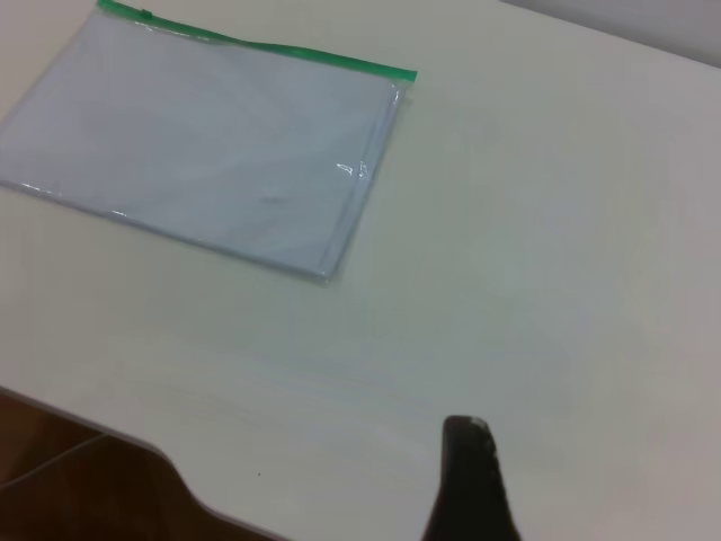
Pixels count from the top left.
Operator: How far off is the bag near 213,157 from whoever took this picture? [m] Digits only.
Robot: 0.585
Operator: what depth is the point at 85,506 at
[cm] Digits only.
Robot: 121.5
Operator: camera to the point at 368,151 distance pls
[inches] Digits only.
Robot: 23.7
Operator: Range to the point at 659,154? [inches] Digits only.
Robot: 24.5
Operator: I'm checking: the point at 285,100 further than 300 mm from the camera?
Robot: yes
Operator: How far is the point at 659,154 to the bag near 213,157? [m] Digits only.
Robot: 0.397
